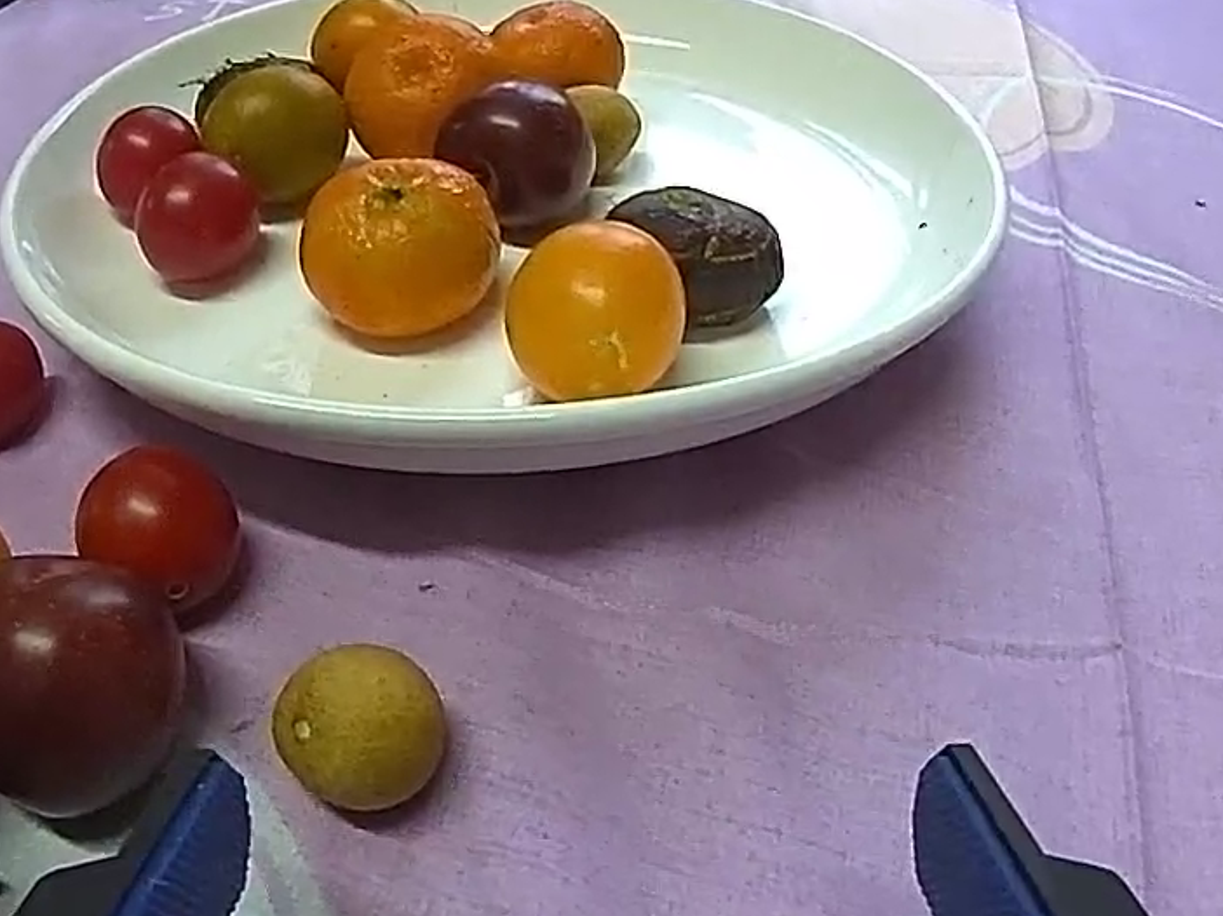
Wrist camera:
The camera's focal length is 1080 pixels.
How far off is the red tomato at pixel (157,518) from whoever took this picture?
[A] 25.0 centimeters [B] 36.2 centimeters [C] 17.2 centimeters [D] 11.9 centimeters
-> C
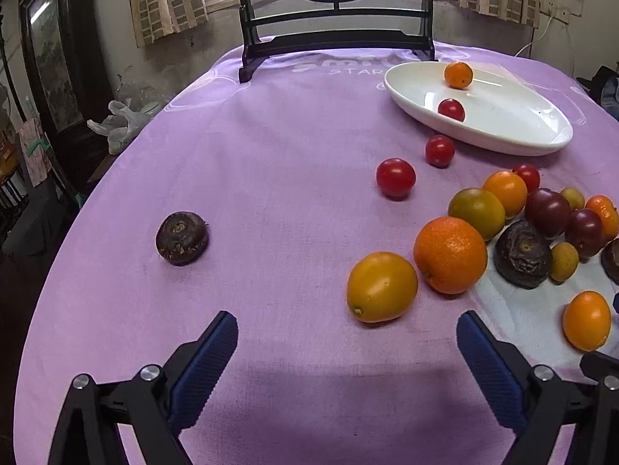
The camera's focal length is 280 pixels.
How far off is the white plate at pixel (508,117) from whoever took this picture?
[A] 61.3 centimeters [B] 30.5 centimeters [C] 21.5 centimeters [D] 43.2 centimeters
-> B
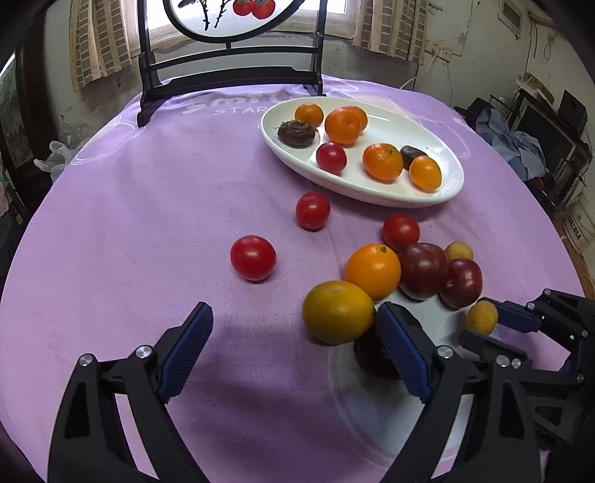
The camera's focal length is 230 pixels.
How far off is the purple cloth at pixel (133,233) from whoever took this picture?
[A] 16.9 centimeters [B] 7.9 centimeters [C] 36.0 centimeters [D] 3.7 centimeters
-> A
